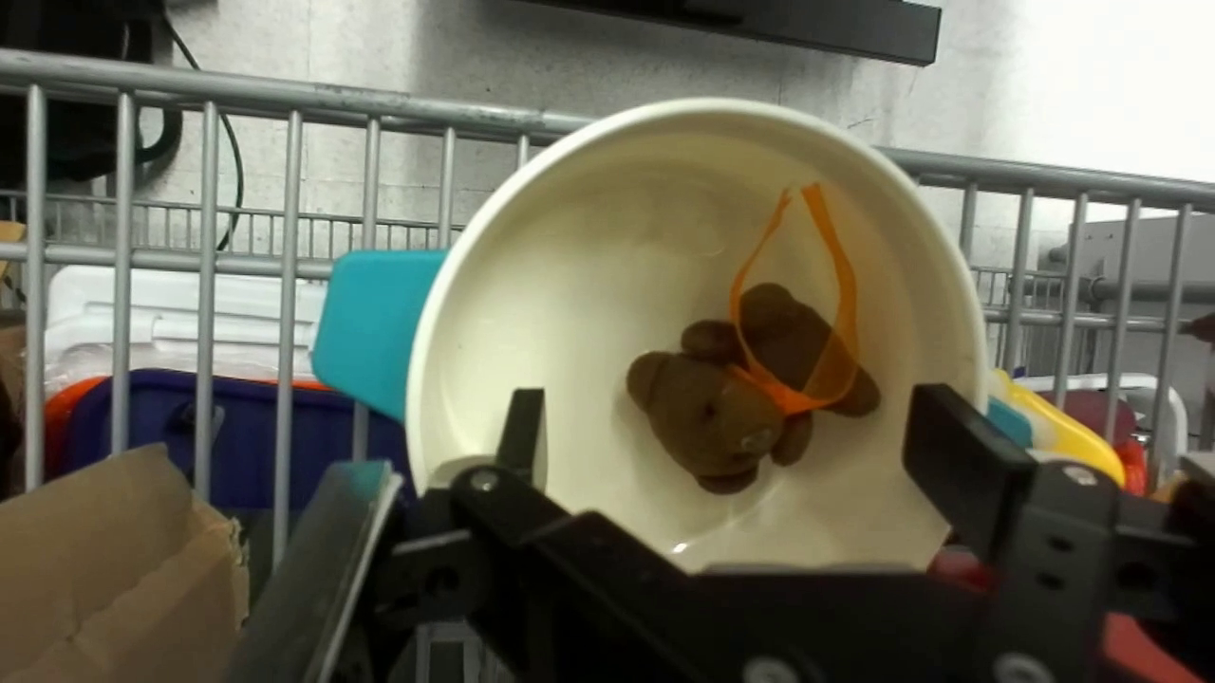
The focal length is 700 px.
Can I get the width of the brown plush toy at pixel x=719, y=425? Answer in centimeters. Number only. 2.7
